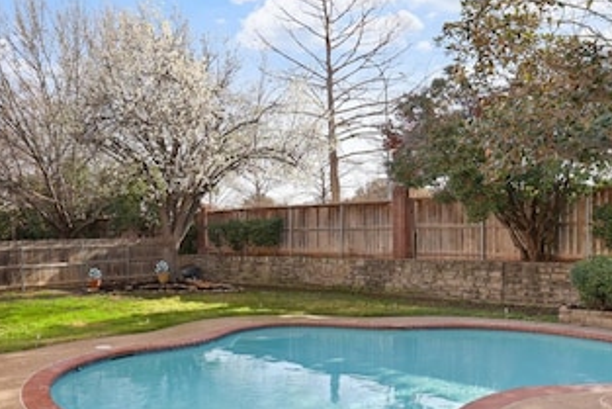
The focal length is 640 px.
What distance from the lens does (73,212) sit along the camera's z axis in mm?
18261

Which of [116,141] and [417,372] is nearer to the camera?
[417,372]

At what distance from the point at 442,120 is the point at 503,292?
161 inches

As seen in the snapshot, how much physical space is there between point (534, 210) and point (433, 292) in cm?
300

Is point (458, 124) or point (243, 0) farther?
point (243, 0)

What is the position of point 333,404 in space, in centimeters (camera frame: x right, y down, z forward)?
(30, 241, 778)

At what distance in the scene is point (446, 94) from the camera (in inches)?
602

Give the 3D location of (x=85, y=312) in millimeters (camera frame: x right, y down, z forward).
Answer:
(-4674, 2275, 12793)

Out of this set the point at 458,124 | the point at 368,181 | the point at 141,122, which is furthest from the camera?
the point at 368,181

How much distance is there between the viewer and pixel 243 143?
18314mm

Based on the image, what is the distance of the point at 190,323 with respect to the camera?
38.9 feet

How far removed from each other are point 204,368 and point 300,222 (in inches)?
426

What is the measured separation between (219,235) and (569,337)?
12.1 meters

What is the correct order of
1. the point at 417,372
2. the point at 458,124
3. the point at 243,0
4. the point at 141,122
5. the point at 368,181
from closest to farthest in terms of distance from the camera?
the point at 417,372 → the point at 458,124 → the point at 141,122 → the point at 243,0 → the point at 368,181

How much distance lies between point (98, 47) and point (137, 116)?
253cm

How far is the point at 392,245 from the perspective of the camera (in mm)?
17853

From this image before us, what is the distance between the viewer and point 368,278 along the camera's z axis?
17725mm

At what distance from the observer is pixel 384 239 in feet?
59.4

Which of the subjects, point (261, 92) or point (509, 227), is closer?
point (509, 227)

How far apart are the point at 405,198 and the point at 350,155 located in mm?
10247

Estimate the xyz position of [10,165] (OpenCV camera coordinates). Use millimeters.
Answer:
(-8581, -1184, 17374)

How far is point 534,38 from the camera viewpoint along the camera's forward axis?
24.0ft

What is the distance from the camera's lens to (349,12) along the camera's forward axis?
88.6 feet
